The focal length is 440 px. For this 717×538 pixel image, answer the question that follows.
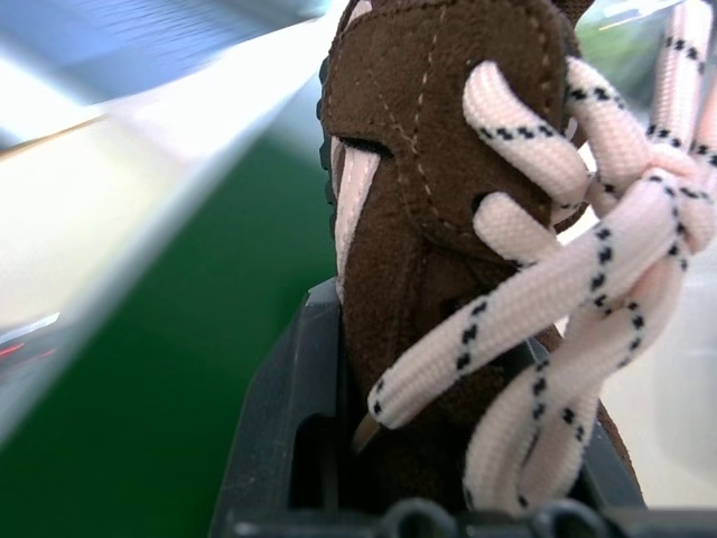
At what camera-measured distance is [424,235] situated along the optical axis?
0.205 feet

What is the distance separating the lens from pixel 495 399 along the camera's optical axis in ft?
0.203

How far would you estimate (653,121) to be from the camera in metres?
0.060

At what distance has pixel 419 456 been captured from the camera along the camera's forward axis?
0.205 ft

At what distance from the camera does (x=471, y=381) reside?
0.061m

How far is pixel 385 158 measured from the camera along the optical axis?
0.220 ft

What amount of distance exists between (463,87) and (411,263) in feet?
0.084

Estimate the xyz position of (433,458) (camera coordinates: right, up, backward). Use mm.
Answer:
(11, -27, -63)

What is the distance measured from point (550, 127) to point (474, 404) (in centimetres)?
3.9

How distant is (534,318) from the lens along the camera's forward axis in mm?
53

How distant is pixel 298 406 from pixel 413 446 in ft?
0.058

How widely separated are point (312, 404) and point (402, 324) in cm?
1.7

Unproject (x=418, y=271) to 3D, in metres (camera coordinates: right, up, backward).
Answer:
(0.008, 0.000, -0.063)

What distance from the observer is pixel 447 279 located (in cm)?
6.3

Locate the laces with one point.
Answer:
(583, 290)
